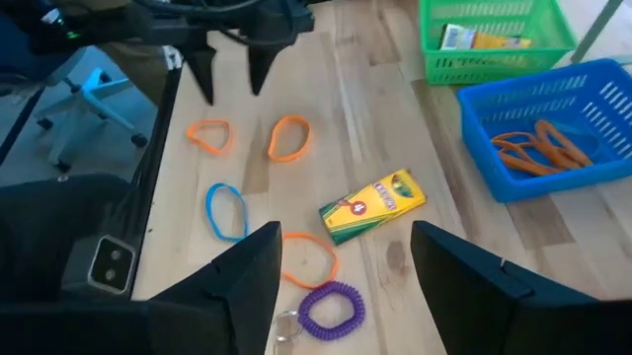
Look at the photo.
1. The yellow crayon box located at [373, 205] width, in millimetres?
39 millimetres.
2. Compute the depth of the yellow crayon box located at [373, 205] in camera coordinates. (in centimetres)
30 centimetres.
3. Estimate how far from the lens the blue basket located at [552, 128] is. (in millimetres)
326 millimetres.
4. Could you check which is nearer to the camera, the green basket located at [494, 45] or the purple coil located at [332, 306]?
The purple coil.
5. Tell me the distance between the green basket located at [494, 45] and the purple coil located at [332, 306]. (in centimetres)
34 centimetres.
